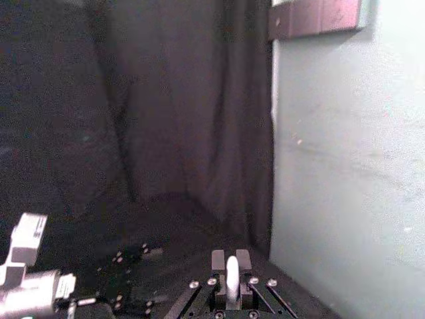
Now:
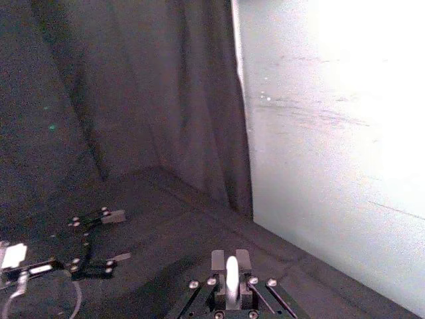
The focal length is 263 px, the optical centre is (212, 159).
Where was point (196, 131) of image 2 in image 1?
[225, 164]
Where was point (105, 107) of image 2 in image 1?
[143, 135]
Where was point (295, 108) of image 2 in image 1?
[325, 155]
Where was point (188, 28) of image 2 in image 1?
[230, 69]
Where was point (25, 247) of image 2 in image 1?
[74, 278]
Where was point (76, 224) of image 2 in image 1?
[119, 259]
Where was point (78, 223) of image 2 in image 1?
[121, 259]
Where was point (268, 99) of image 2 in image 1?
[299, 141]
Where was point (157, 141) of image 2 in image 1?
[186, 170]
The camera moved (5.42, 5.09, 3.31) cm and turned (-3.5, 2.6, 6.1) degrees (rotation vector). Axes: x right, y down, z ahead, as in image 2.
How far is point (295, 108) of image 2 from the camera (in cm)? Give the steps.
In image 1: (325, 155)
Lens distortion: small
With the camera's turn undone = (325, 155) rotated by (3.5, -2.6, -6.1) degrees = (310, 128)
Disparity in y = 128 - 108 = 20 px
Pixels from centre = 128 - 159 = -31 px
Depth = (focal length * move down - pixels from centre * move ahead) / disparity = (263 * 5.09 - (-31) * 3.31) / 20 = (1338.67 - (-102.61)) / 20 = 1441.28 / 20 = 72.1 cm
